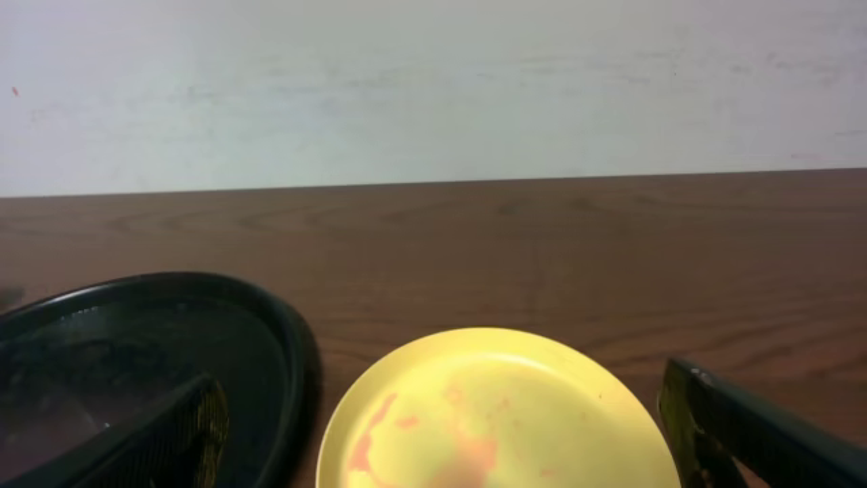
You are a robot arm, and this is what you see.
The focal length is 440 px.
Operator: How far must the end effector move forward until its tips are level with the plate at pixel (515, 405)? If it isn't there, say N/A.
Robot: about 13.8 centimetres
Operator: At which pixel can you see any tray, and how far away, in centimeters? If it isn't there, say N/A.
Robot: (293, 354), 32.7 centimetres
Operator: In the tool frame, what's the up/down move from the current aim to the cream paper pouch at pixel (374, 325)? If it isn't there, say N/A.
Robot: N/A
